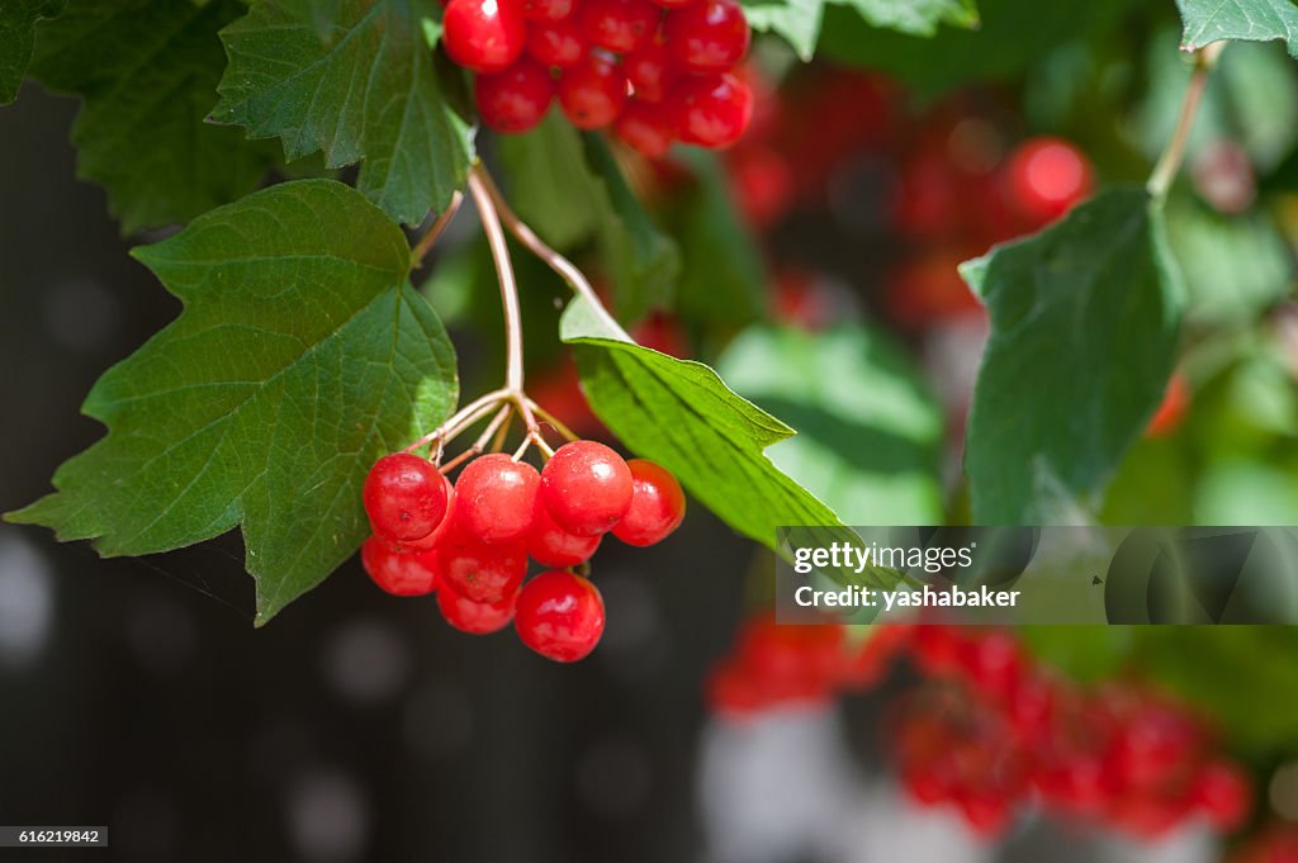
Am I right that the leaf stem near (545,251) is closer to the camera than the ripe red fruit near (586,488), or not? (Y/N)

N

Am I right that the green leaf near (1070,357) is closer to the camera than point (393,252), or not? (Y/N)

N

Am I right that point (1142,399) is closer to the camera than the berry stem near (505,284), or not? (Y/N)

N

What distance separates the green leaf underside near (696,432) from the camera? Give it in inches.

Approximately 6.6in

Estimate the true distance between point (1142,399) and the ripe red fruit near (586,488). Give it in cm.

Approximately 7.9cm

